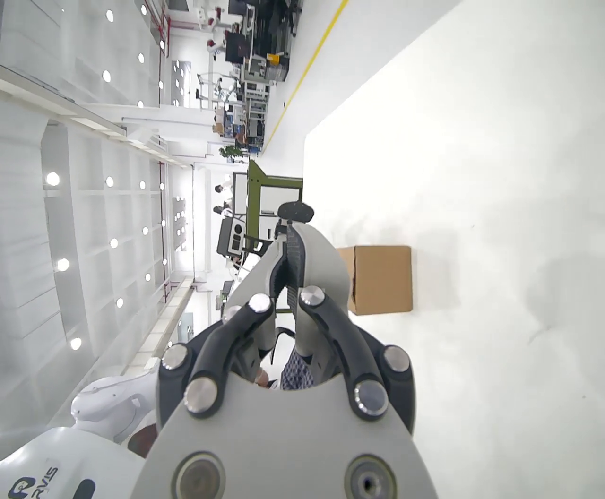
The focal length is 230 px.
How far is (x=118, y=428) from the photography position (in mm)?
436

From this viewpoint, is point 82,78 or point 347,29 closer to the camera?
point 347,29

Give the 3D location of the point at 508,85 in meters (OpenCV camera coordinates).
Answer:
(0.171, -0.124, 0.162)

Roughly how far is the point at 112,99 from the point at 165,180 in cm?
255.5

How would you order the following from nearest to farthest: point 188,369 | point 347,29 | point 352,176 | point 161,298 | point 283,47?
point 188,369 → point 352,176 → point 347,29 → point 283,47 → point 161,298

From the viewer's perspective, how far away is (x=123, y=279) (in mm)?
4928

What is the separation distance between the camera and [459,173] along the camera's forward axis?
0.213m

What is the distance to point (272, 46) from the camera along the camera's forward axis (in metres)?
3.154

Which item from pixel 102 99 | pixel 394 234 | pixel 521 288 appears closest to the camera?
pixel 521 288

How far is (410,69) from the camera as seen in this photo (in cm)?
26.7

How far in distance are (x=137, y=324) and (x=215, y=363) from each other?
21.929ft

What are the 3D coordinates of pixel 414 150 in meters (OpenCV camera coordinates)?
(0.145, -0.112, 0.271)

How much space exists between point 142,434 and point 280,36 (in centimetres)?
432.6

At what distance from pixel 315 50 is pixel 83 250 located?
494.7 cm

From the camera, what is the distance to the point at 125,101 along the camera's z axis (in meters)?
4.630

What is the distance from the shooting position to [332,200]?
514mm

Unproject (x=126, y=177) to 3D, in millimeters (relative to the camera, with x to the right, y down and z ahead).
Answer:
(-4052, -1481, 5121)

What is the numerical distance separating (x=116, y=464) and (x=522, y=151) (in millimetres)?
651

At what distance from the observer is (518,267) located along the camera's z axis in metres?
0.162

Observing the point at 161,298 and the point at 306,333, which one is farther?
the point at 161,298

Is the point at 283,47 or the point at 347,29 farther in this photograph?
the point at 283,47

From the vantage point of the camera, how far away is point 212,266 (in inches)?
247.10

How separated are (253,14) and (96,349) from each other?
610.1 cm
